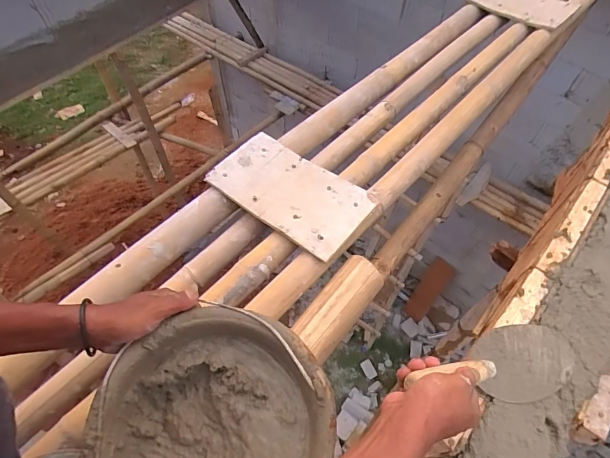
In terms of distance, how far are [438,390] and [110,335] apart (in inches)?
13.36

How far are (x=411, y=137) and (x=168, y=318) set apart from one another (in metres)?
0.676

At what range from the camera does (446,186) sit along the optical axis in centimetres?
100.9

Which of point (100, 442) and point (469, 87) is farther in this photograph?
point (469, 87)

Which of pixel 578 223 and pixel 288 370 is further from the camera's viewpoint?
pixel 578 223

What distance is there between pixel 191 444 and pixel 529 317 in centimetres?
48.3

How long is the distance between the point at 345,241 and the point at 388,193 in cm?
15.0

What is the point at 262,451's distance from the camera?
43.7 cm

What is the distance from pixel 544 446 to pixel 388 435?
0.271 m

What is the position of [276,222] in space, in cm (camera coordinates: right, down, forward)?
(-5.2, -1.2, 72.6)

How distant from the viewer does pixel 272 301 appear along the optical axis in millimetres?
668

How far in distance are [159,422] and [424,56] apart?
1.056 metres

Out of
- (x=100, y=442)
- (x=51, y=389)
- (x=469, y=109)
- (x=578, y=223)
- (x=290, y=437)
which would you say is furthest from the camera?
(x=469, y=109)

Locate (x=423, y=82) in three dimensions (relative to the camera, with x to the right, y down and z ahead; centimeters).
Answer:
(31.0, -38.4, 103.2)

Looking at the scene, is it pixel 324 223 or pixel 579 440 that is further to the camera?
pixel 324 223

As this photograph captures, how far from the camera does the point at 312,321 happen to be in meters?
0.636

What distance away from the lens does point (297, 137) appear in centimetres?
91.8

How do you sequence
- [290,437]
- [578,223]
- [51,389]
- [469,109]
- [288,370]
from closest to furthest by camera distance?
1. [290,437]
2. [288,370]
3. [51,389]
4. [578,223]
5. [469,109]

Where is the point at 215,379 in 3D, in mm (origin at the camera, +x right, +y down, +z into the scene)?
(-108, 180, 474)

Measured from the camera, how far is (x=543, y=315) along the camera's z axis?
0.567m

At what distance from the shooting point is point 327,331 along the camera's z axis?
24.78 inches

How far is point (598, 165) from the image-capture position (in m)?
0.712

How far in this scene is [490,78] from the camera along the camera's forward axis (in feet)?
3.268
